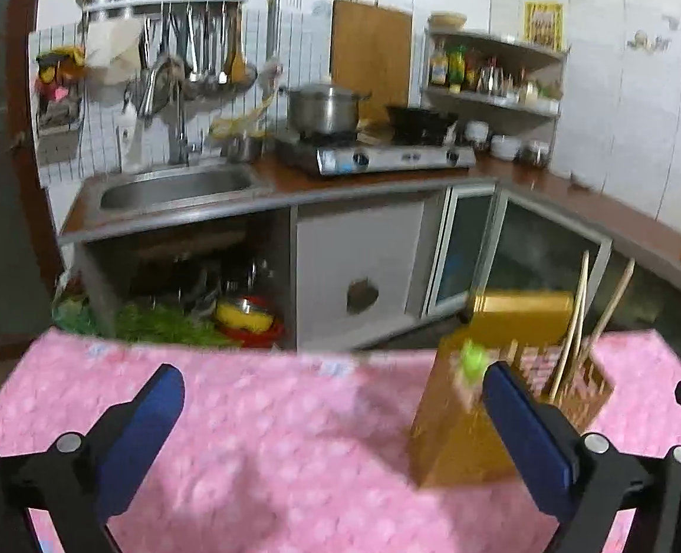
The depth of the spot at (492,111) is 1768 millimeters.
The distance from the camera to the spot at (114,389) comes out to 347 millimeters.
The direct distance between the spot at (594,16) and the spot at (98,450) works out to 2116 millimeters.
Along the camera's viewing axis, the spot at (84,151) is 1022 millimeters out.
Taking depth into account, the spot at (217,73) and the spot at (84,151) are 566 millimeters apart.
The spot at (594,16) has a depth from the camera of 1100 millimeters.
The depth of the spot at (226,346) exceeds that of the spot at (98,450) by 1023 millimeters.
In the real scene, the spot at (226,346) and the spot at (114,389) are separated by 750 millimeters, point to point.
